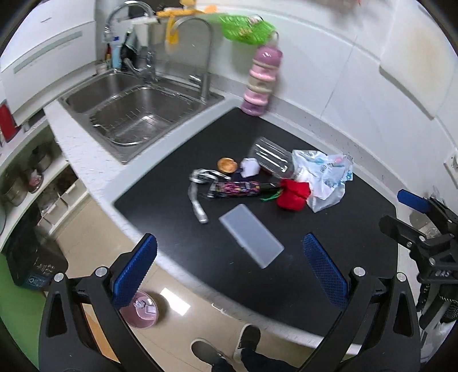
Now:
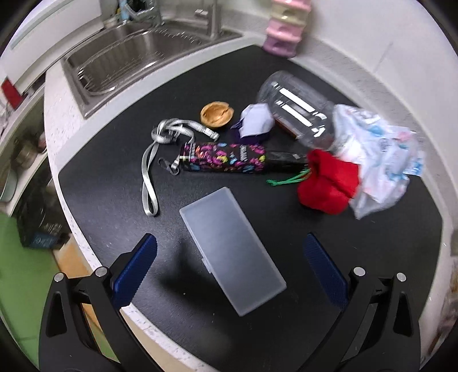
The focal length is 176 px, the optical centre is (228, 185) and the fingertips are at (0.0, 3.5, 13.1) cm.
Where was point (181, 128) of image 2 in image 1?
[208, 174]
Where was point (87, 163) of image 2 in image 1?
[141, 197]
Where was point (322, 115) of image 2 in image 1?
[285, 160]
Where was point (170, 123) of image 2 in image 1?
[199, 171]
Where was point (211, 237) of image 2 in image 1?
[240, 229]
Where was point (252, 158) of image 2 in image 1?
[252, 187]
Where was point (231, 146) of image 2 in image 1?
[241, 183]
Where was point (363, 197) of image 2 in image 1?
[314, 199]
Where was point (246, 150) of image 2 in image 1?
[249, 184]
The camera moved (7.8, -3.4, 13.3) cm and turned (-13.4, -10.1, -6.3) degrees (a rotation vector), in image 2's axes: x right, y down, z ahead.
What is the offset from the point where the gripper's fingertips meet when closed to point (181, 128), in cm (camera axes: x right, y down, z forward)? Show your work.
In image 1: (208, 174)
Lens distortion: small
Without the rotation = (208, 174) rotated by (13.4, 10.1, 6.3) degrees = (243, 131)
Shift in x = 243 - 181 = 62 px
Pixels from centre = 243 - 228 = 15 px
Depth = (focal length × move right - pixels from centre × move ahead) / shift = (176 × 7.8 - 15 × 13.3) / 62 = (1372.8 - 199.5) / 62 = 1173.3 / 62 = 18.9 cm
Right of the camera ≈ -5.4 cm
Down from the camera ≈ -6.6 cm
Offset = (right, down, depth) - fingertips = (-5.4, -6.6, 18.9) - (0.0, 3.5, 13.1) = (-5.4, -10.1, 5.8) cm
Between the fingers? no
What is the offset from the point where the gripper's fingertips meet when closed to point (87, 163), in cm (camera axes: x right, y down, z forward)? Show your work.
In image 1: (141, 197)
Lens distortion: too large to triangulate
Estimated depth ≈ 16.7 cm
Right of the camera ≈ -17.6 cm
Down from the camera ≈ -2.7 cm
Offset = (right, down, depth) - fingertips = (-17.6, -2.7, 16.7) - (0.0, 3.5, 13.1) = (-17.6, -6.2, 3.6) cm
Between the fingers? no
